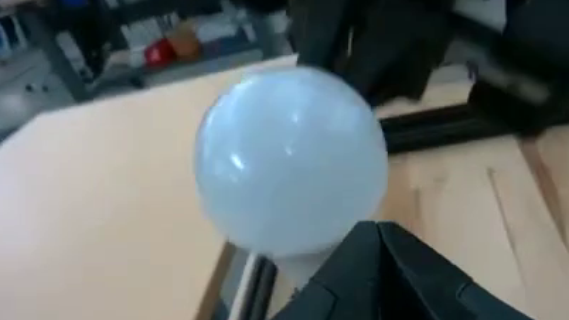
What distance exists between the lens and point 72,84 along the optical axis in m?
2.653

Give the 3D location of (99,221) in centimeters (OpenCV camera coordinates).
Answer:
(-26.6, 9.0, 69.9)

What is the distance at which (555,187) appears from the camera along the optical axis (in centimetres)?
45.3

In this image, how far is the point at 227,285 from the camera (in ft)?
1.698

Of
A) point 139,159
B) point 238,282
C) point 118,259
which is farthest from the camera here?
point 139,159

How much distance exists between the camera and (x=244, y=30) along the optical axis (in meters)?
2.446

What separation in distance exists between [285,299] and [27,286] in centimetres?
36.5

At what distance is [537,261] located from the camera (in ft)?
1.282

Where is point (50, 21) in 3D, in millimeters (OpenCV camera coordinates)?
(-1257, -747, 2621)

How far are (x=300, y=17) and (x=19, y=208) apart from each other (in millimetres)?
772

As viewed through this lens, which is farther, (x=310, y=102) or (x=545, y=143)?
(x=545, y=143)

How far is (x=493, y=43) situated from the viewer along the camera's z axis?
18.5 centimetres

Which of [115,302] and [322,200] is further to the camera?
[115,302]

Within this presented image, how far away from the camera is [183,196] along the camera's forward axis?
68.1cm

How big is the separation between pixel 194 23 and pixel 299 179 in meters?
2.691

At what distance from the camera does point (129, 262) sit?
0.591 m

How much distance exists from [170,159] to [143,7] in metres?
2.331

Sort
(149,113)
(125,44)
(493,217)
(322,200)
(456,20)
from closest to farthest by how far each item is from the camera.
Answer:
(322,200) < (456,20) < (493,217) < (149,113) < (125,44)

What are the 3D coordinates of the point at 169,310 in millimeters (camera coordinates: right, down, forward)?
(-119, 158, 495)

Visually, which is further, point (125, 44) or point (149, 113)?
point (125, 44)

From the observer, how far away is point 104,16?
9.601 ft

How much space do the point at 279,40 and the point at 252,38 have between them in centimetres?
15.0

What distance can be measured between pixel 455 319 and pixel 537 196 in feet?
1.515
